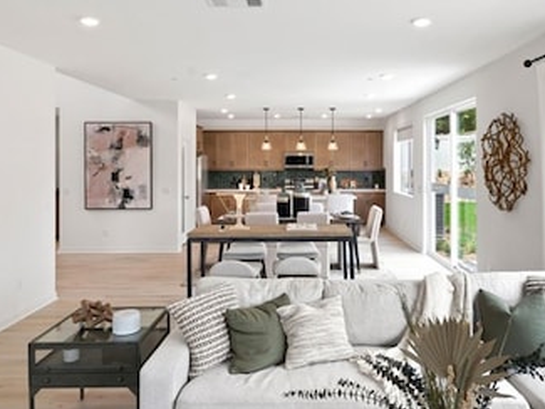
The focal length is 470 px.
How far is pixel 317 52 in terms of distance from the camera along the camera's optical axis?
442 centimetres

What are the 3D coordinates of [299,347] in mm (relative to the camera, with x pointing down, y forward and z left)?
(781, 2644, -158)

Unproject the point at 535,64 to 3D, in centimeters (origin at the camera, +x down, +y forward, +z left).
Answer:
(-116, 366, -219)

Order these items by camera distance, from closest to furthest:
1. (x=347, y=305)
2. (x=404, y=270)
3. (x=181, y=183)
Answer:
(x=347, y=305), (x=404, y=270), (x=181, y=183)

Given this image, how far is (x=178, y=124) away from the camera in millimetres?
8076

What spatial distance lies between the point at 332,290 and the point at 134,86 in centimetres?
469

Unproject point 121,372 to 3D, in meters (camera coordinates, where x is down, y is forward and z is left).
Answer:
(0.87, 2.59, 0.78)

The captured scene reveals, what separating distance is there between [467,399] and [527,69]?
12.1 feet

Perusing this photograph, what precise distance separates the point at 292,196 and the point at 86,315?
601 cm

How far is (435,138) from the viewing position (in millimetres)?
7301

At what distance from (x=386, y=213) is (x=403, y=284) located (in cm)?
805

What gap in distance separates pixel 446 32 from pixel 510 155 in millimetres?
1398

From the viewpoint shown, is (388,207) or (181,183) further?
(388,207)

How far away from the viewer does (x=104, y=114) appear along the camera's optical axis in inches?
322

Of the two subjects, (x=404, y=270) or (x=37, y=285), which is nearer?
(x=37, y=285)

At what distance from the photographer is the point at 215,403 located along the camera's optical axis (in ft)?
7.69

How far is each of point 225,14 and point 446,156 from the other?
4.58 metres

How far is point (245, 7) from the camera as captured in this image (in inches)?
123

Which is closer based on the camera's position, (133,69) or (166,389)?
(166,389)

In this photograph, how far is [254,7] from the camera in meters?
3.13

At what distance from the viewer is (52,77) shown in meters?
5.27

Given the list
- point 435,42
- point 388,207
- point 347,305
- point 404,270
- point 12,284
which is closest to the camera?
point 347,305

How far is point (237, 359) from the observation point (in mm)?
2608
